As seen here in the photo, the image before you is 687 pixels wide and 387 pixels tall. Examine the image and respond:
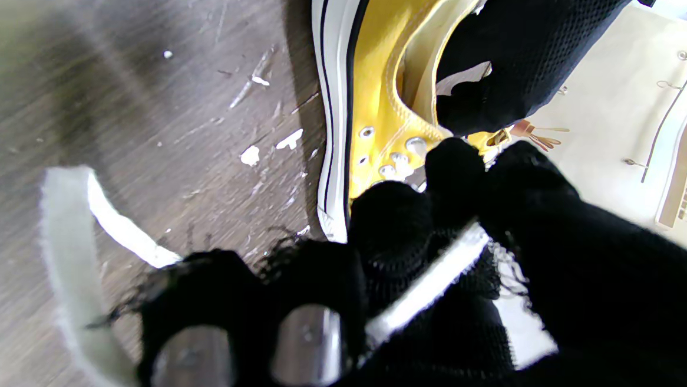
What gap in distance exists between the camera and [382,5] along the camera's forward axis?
15.2cm

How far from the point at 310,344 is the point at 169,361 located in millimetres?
25

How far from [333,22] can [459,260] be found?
0.121 meters

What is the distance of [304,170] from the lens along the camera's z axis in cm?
23.0

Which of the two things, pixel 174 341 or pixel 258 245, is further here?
pixel 258 245

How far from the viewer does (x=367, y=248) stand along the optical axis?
81mm

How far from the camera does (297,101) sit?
0.188m

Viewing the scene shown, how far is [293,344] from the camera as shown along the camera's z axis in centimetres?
6.0

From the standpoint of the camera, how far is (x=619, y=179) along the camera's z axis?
0.587 m

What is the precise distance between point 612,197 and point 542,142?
0.159 meters

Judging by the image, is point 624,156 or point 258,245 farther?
point 624,156

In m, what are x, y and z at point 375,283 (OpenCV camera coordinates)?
(0.008, 0.024, 0.083)

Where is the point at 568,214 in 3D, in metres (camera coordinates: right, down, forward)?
(0.047, 0.004, 0.065)

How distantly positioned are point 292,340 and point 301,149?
16.5 centimetres

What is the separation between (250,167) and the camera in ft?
0.606

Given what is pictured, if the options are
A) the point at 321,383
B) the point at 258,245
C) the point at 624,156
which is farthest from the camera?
the point at 624,156

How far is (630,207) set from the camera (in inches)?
22.30

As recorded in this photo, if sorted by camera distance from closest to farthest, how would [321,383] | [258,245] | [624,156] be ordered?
1. [321,383]
2. [258,245]
3. [624,156]

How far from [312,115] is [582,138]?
25.95 inches

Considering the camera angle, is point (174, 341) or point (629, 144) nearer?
point (174, 341)

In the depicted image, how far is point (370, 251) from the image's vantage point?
0.081 meters

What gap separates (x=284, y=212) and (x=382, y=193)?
16.0cm

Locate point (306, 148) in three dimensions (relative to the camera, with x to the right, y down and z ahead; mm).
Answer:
(-25, -30, 218)
